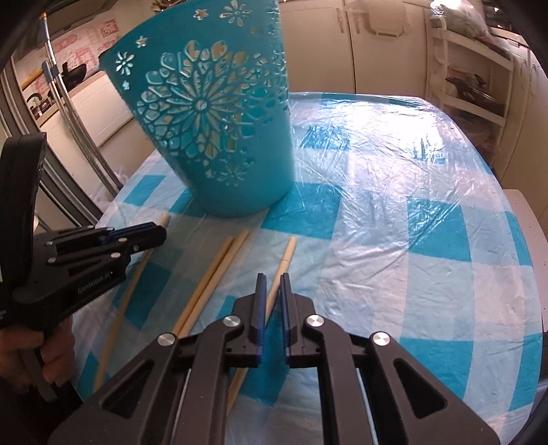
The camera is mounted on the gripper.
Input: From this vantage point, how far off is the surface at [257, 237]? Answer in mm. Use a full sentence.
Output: From the viewpoint of this photo, the surface at [257, 237] is 158 millimeters away.
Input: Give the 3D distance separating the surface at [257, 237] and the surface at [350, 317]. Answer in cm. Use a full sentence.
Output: From the surface at [257, 237] to the surface at [350, 317] it is 8.8 centimeters.
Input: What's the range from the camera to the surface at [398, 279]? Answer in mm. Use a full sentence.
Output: The camera sees the surface at [398, 279] at a depth of 112 millimeters.
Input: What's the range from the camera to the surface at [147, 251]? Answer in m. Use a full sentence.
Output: The distance between the lens and the surface at [147, 251] is 0.175 meters.
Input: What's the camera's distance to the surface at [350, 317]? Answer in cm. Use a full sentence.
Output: Measured from the camera, the surface at [350, 317] is 10.7 centimeters away.
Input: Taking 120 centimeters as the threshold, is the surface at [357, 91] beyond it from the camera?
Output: no
